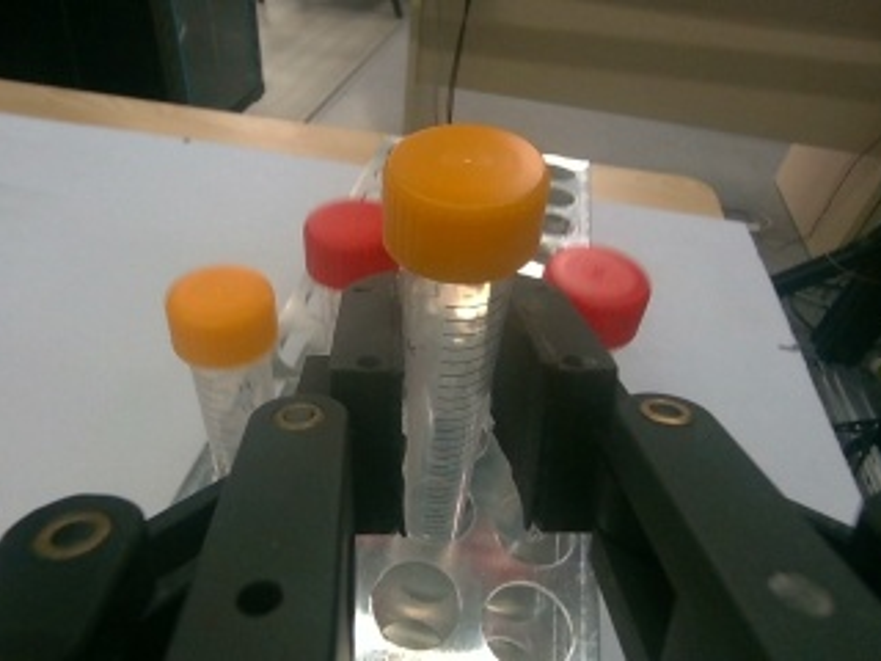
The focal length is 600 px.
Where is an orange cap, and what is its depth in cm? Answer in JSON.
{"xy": [466, 180], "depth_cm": 6.5}
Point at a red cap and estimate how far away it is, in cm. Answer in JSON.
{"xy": [593, 274], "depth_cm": 11.6}
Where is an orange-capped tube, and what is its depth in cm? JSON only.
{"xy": [221, 298], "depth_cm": 11.4}
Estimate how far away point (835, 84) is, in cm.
128.8
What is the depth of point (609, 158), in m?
2.043
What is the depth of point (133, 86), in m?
1.458
